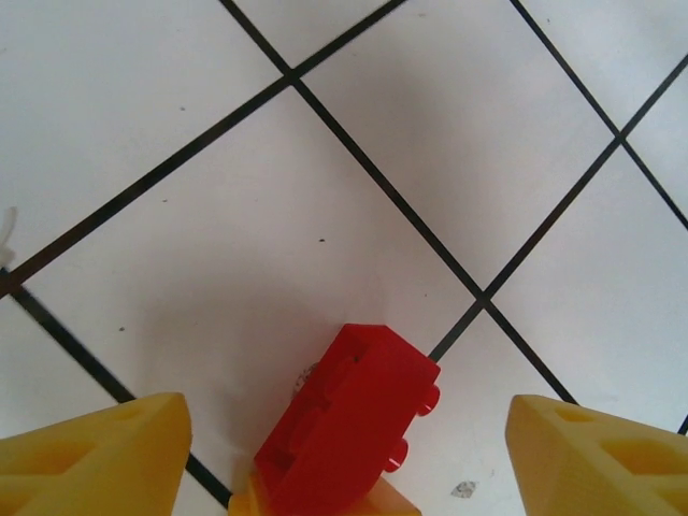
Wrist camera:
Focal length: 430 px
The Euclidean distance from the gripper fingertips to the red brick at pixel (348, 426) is 8 millimeters.
